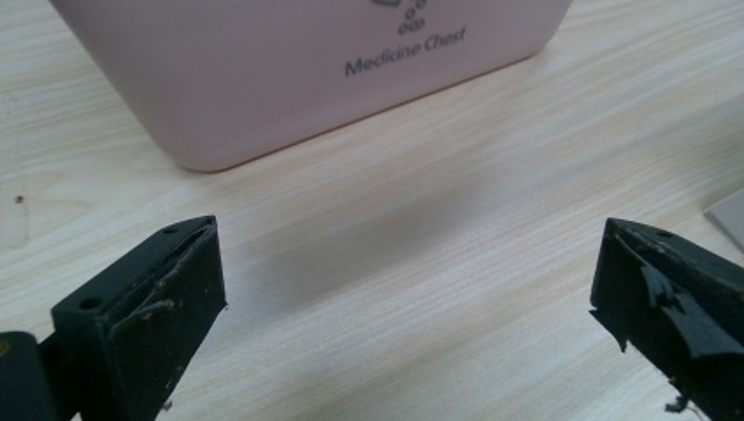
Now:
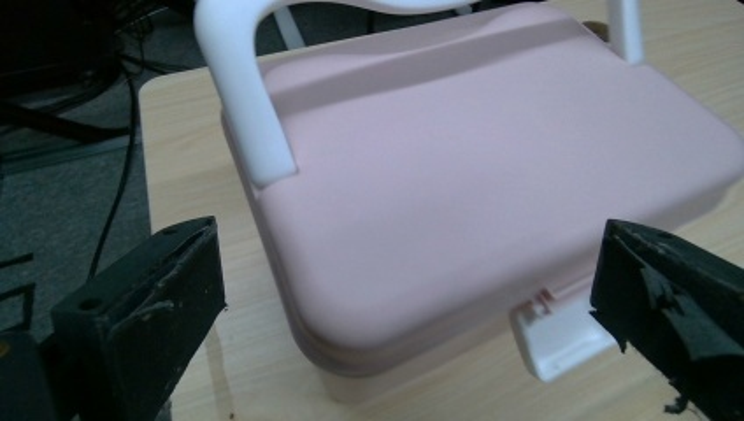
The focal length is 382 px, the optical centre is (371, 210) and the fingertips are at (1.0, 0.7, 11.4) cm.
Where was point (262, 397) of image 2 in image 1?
[72, 176]
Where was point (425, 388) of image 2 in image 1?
[320, 157]
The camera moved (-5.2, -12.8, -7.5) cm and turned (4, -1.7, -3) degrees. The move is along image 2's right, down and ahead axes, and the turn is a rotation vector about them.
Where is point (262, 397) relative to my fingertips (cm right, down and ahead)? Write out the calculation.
Same point in image 1: (72, 176)
Lens distortion: small
Without the rotation = (72, 176) rotated by (-4, 1.7, 3) degrees = (93, 188)
Disparity in y = 188 − 397 = -209 px
Pixels from centre = 188 − 210 = -22 px
Depth = (focal length × move down − pixels from centre × move ahead) ÷ disparity = (382 × (-12.8) − (-22) × (-7.5)) ÷ (-209) = (-4889.6 − 165) ÷ (-209) = -5054.6 ÷ (-209) = 24.2 cm
Right of the camera = (x − centre x) × depth ÷ focal length = (262 − 371) × 24.2 ÷ 382 = -6.9 cm
Down from the camera = (y − centre y) × depth ÷ focal length = (397 − 210) × 24.2 ÷ 382 = 11.8 cm
Offset = (right, down, depth) − fingertips = (-6.9, 11.8, 24.2) − (1.0, 0.7, 11.4) = (-7.9, 11.1, 12.8) cm
Is that point where the fingertips would close? no
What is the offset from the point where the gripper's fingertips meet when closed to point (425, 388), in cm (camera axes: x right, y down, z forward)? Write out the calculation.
Same point in image 1: (320, 157)
Lens distortion: small
Without the rotation = (320, 157) rotated by (-4, 1.7, 3) degrees = (334, 182)
Disparity in y = 182 − 388 = -206 px
Pixels from centre = 182 − 210 = -28 px
Depth = (focal length × move down − pixels from centre × move ahead) ÷ disparity = (382 × (-12.8) − (-28) × (-7.5)) ÷ (-206) = (-4889.6 − 210) ÷ (-206) = -5099.6 ÷ (-206) = 24.8 cm
Right of the camera = (x − centre x) × depth ÷ focal length = (425 − 371) × 24.8 ÷ 382 = 3.5 cm
Down from the camera = (y − centre y) × depth ÷ focal length = (388 − 210) × 24.8 ÷ 382 = 11.6 cm
Offset = (right, down, depth) − fingertips = (3.5, 11.6, 24.8) − (1.0, 0.7, 11.4) = (2.5, 10.9, 13.4) cm
Is that point where the fingertips would close? no
